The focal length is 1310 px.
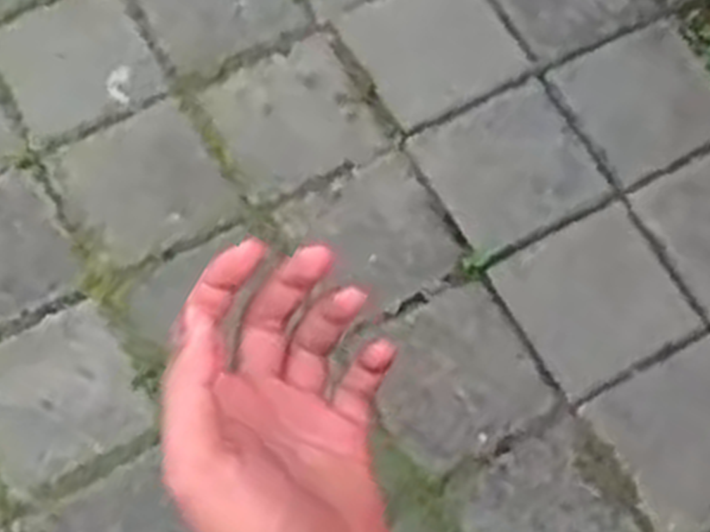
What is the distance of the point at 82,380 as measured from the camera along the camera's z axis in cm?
164.9

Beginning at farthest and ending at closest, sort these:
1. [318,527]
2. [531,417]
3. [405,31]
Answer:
1. [405,31]
2. [531,417]
3. [318,527]

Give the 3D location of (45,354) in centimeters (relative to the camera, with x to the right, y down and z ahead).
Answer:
(-38.2, 11.0, 166.4)

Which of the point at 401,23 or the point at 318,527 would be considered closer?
the point at 318,527

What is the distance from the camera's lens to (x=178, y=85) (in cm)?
182.6

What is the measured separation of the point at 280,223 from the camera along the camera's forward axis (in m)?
1.727

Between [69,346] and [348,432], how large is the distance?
1191 mm

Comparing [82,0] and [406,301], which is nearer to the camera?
[406,301]

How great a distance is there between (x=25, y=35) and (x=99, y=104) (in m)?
0.134

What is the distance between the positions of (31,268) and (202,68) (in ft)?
1.249

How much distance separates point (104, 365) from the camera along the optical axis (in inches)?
65.19

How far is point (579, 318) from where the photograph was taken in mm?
1652

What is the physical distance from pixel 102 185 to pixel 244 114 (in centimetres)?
22.1

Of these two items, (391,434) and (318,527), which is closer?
(318,527)

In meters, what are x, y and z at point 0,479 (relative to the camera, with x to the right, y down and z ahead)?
(-0.417, 0.252, 1.593)

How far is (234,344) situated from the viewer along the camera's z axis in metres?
0.525

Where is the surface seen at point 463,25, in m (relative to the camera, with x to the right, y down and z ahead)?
(0.153, -0.338, 1.820)

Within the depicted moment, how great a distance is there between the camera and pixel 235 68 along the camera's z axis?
72.41 inches

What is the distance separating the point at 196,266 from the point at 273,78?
1.004ft

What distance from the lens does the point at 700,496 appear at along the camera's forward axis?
5.110 ft

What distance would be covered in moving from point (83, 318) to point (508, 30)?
70.0 centimetres

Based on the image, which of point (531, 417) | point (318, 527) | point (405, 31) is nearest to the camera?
point (318, 527)

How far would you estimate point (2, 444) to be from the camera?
63.43 inches
